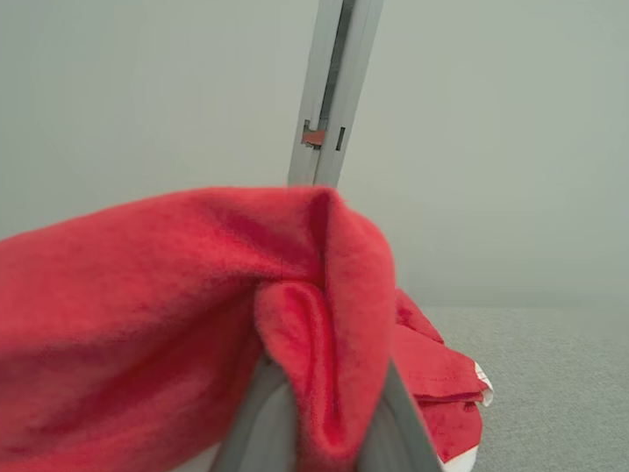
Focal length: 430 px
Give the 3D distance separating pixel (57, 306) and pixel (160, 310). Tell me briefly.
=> Pixel (57, 306) and pixel (160, 310) sit about 2.4 cm from each other.
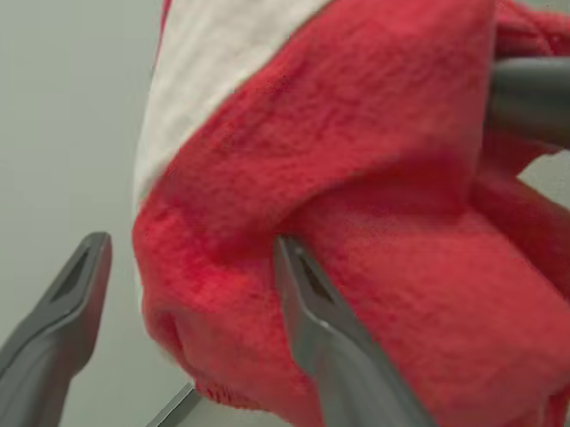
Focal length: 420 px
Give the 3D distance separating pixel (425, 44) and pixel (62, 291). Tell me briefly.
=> Pixel (425, 44) and pixel (62, 291) sit about 9.3 cm from each other.
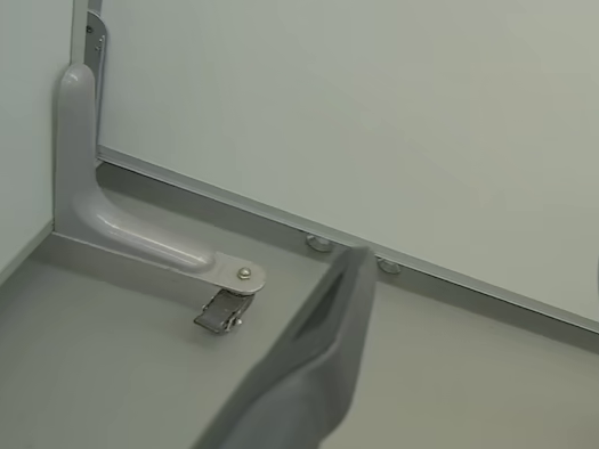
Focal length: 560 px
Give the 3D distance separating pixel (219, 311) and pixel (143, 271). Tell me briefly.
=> Pixel (219, 311) and pixel (143, 271) sit about 10.8 cm from each other.
